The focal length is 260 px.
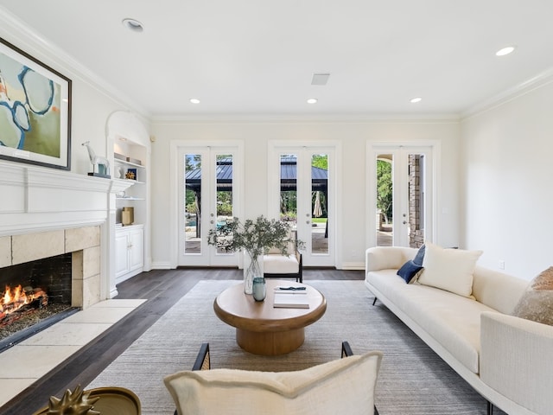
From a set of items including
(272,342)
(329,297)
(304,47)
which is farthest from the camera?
(329,297)

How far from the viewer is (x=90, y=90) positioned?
11.1 ft

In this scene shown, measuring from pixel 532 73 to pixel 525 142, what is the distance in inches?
34.4

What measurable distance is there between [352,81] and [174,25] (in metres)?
2.31

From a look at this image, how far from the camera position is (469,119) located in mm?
4656

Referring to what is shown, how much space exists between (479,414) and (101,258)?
13.1 ft

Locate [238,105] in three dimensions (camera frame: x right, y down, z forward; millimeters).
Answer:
(-637, -1737, 4438)

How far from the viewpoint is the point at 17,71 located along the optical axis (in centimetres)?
242

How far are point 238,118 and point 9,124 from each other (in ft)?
10.5

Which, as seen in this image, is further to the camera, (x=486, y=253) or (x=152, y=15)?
(x=486, y=253)

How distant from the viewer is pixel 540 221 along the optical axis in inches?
134

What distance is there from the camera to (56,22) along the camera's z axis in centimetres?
243

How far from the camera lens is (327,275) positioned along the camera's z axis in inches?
181

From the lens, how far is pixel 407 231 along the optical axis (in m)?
5.06

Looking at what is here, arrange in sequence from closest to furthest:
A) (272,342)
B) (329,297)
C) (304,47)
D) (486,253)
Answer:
(272,342) < (304,47) < (329,297) < (486,253)

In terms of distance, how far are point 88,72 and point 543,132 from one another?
583 cm

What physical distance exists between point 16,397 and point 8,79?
101 inches

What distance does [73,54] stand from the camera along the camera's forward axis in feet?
9.61

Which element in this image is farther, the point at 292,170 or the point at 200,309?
the point at 292,170

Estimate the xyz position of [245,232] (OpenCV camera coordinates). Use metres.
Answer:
(-0.28, 0.23, 2.42)

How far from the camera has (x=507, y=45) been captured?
2.78 meters

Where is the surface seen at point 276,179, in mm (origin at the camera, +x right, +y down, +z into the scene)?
(8, -538, 5016)
